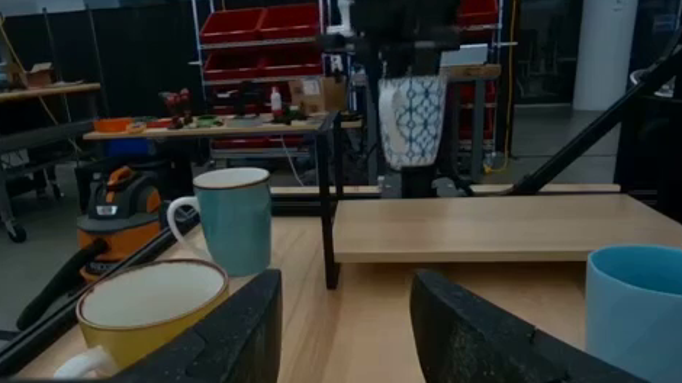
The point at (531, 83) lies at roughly 5.00m from the camera.
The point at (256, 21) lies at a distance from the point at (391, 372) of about 3.78m.
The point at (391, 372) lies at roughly 0.38m from the camera.
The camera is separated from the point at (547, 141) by 4.11m.
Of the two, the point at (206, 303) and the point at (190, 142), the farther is the point at (190, 142).
